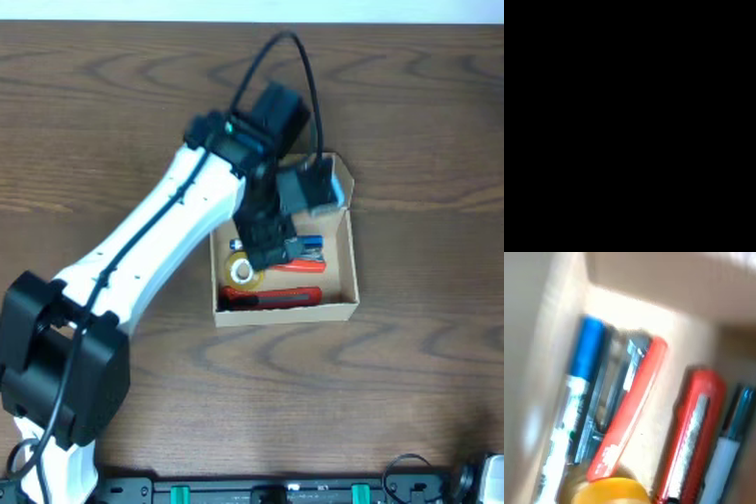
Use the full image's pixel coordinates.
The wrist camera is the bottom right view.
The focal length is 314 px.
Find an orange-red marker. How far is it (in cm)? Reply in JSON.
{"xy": [626, 407], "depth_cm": 20.4}
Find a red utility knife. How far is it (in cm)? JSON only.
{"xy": [692, 458], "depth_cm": 21.6}
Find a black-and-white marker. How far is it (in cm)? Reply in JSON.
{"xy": [722, 468], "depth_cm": 21.2}
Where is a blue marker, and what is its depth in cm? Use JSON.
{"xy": [574, 396], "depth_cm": 20.6}
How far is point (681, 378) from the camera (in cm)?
20.9
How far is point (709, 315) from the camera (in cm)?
18.7
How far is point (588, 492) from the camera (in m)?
0.213
